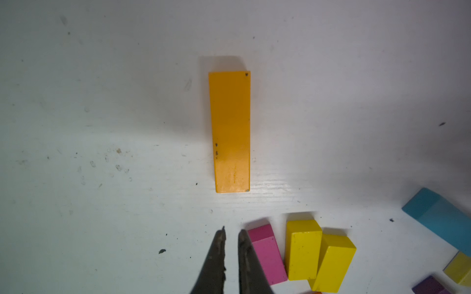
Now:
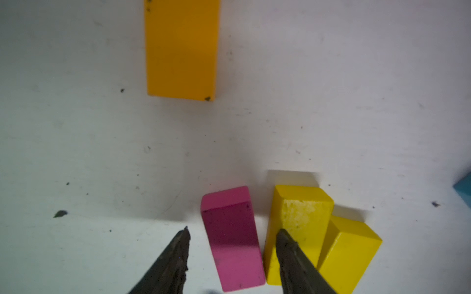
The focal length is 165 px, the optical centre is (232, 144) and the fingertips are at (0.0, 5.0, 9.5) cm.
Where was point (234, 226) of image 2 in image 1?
[265, 249]
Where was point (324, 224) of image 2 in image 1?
[318, 243]
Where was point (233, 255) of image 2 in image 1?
[267, 266]
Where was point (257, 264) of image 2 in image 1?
[281, 269]
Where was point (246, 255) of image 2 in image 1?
[274, 265]
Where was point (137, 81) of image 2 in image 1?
[204, 178]
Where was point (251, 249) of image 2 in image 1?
[277, 261]
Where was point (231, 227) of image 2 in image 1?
[264, 251]
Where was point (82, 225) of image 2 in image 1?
[174, 256]
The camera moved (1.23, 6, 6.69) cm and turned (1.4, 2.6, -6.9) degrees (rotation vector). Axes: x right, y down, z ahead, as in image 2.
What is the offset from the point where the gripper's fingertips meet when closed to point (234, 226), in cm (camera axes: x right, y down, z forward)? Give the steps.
In image 1: (265, 249)
Lens distortion: small, but non-square pixels can throw off triangulation
Depth by eye ≈ 9.5 cm
Right of the camera ≈ 0.1 cm
Down from the camera ≈ 4.4 cm
From the fingertips = (right, down, depth) − fingertips = (0.1, 4.4, 9.5) − (0.0, 5.0, 9.5) = (0.1, -0.6, 0.0) cm
Would closing now pinch that exact spot? yes
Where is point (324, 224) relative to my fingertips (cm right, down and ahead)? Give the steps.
In image 1: (318, 243)
Lens distortion: small, but non-square pixels can throw off triangulation
Depth by eye ≈ 9.6 cm
Right of the camera ≈ 5.3 cm
Down from the camera ≈ 4.3 cm
From the fingertips = (right, down, depth) − fingertips = (5.3, 4.3, 9.6) − (0.0, 5.0, 9.5) = (5.3, -0.7, 0.1) cm
Would closing now pinch that exact spot? no
